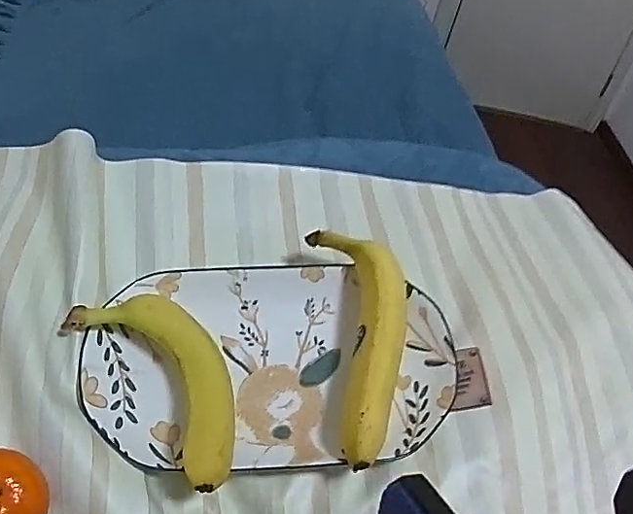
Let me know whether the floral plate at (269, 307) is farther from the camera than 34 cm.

yep

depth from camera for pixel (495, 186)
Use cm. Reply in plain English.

Pixel (495, 186) sits about 61.3 cm away.

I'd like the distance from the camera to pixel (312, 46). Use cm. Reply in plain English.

Estimated at 125.7 cm.

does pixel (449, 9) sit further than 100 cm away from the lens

yep

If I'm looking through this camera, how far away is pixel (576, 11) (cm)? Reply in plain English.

Maybe 186.1 cm.

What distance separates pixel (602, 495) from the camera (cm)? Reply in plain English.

About 38.8 cm.

